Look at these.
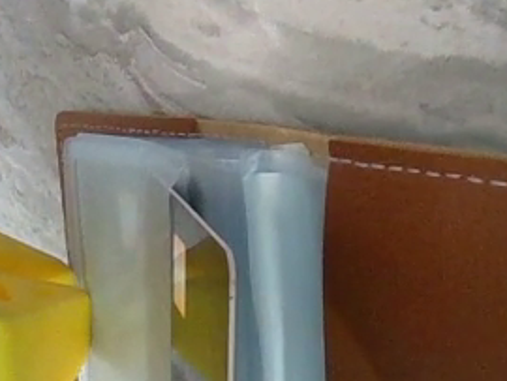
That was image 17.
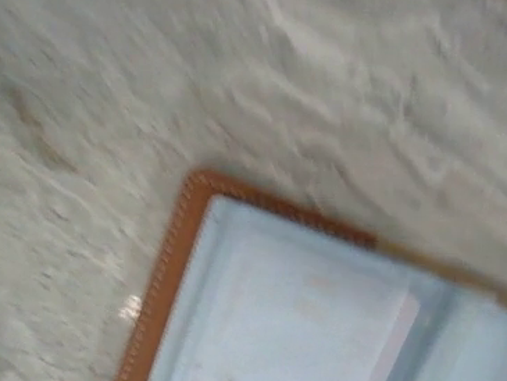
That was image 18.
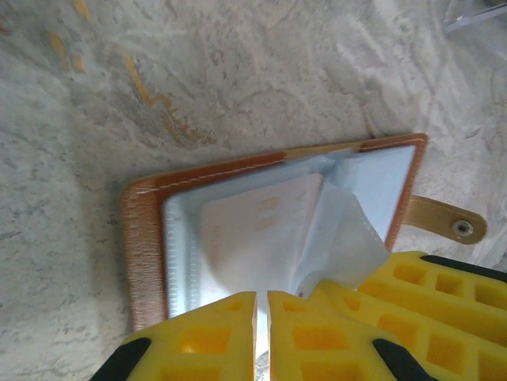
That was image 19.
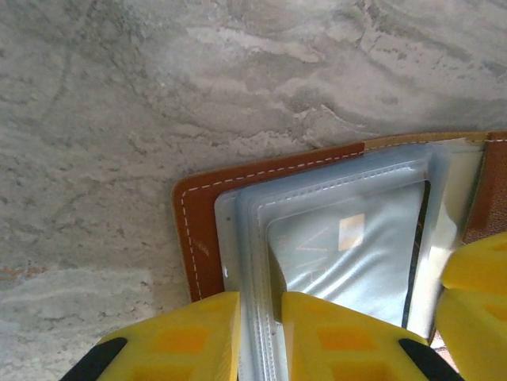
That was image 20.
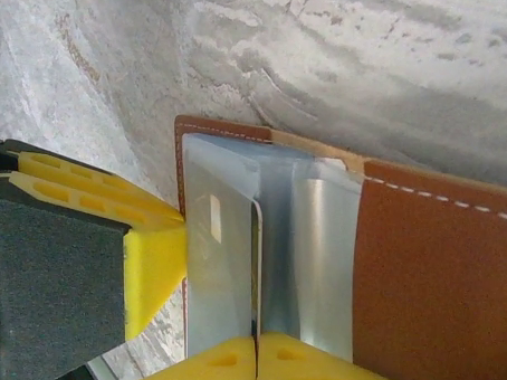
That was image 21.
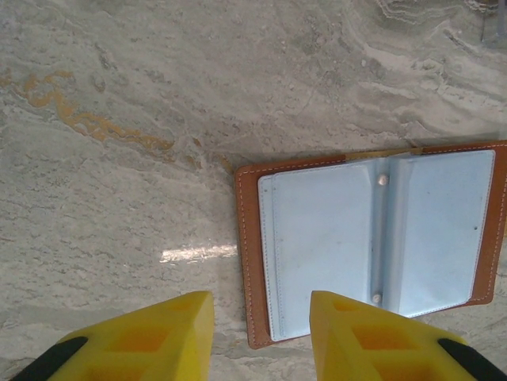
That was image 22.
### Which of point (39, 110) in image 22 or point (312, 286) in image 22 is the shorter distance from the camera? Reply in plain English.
Of point (312, 286) in image 22 and point (39, 110) in image 22, the one nearer the lens is point (39, 110) in image 22.

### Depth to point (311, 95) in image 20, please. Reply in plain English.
The scene depth at point (311, 95) in image 20 is 8.2 cm.

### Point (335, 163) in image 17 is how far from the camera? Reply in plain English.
The distance from the camera to point (335, 163) in image 17 is 10.7 cm.

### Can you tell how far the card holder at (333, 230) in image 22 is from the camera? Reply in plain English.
The distance from the camera to the card holder at (333, 230) in image 22 comes out to 16.2 cm.

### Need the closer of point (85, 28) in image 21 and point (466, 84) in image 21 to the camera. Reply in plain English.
Point (85, 28) in image 21 and point (466, 84) in image 21 differ in depth, and the closer of them is point (466, 84) in image 21.

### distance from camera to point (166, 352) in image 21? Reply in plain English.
Along the camera's viewing axis, point (166, 352) in image 21 is 20.9 cm out.

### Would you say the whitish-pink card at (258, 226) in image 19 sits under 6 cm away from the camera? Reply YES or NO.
NO.

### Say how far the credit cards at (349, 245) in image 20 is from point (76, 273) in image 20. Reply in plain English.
The distance from the credit cards at (349, 245) in image 20 to point (76, 273) in image 20 is 7.9 cm.

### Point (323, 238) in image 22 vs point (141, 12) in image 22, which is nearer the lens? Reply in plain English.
Between point (323, 238) in image 22 and point (141, 12) in image 22, the one that comes first in depth is point (141, 12) in image 22.

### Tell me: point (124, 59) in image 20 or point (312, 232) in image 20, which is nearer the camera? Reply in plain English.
Of point (312, 232) in image 20 and point (124, 59) in image 20, the one nearer the lens is point (124, 59) in image 20.

